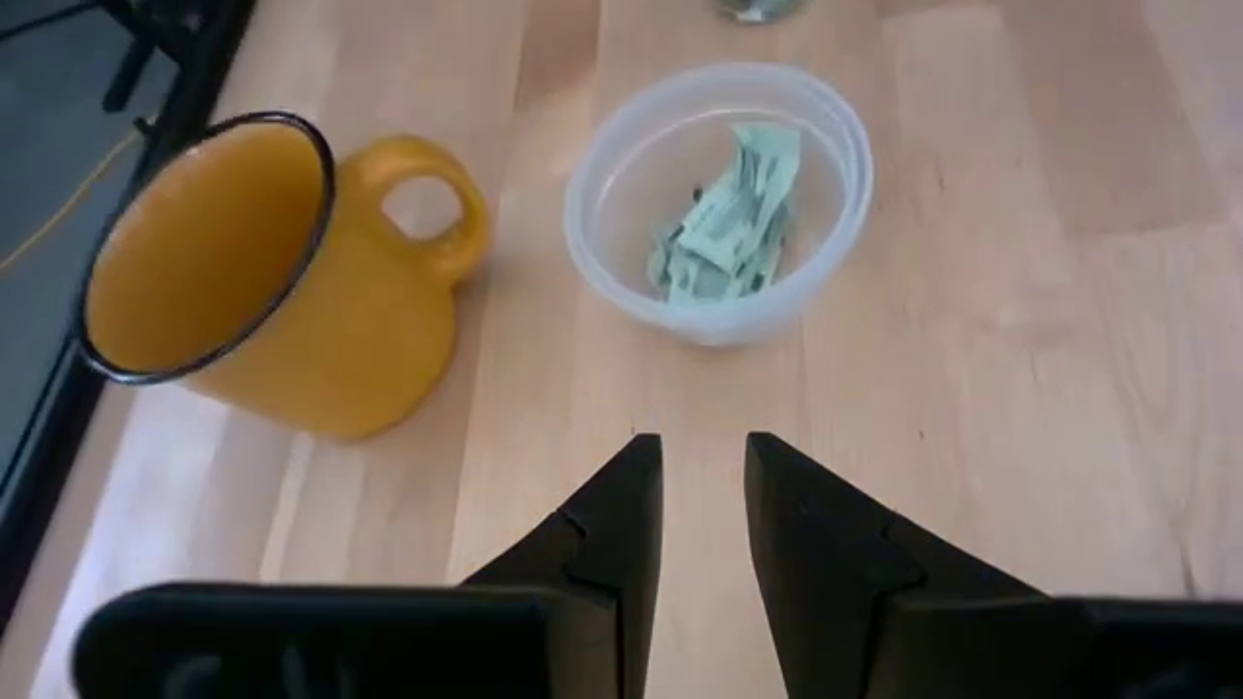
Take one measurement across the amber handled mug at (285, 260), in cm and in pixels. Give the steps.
Physical span ≈ 10.3 cm
Edge pixels: (247, 408), (319, 132)
Apparent span = sqrt((319 - 247)^2 + (408 - 132)^2) = 285 px
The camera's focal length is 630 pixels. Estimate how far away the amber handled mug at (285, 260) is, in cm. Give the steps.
Depth = focal length * physical span / apparent span = 630 * 10.3 / 285 = 22.8 cm
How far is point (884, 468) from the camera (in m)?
0.212
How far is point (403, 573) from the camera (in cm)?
24.8
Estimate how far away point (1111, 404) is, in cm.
20.0
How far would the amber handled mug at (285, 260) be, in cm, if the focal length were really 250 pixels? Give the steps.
Depth = focal length * physical span / apparent span = 250 * 10.3 / 285 = 9.0 cm
